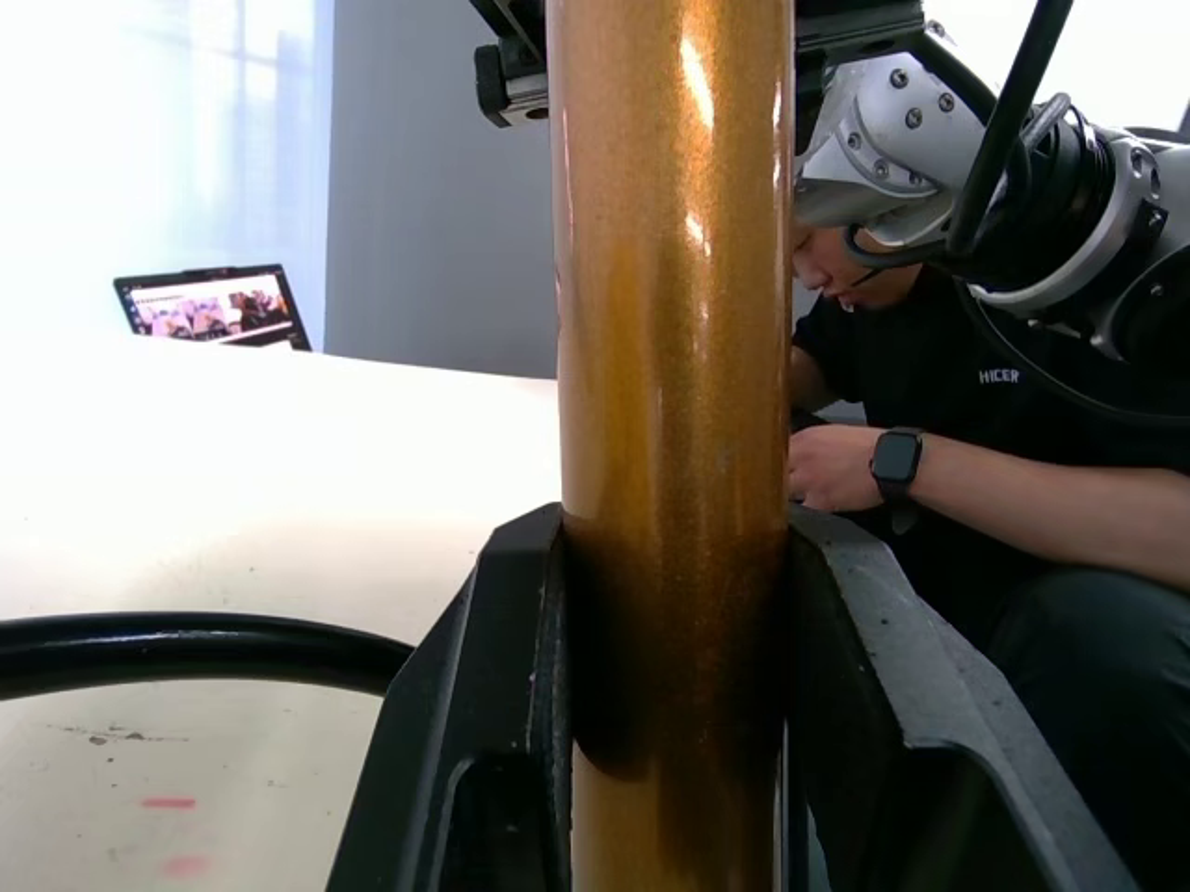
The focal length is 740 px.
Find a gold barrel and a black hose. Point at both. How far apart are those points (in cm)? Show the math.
Gold barrel: pixel (672, 91), depth ≈ 7.3 cm
Black hose: pixel (51, 655), depth ≈ 8.9 cm
Difference across the image ≈ 9.6 cm
Depth difference = 8.9 - 7.3 = 1.6 cm
Total distance = √(difference across the image² + depth difference²) = √(9.6² + 1.6²) = 9.7 cm
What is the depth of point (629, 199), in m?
0.07
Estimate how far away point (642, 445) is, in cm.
7.6
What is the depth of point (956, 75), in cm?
20.1
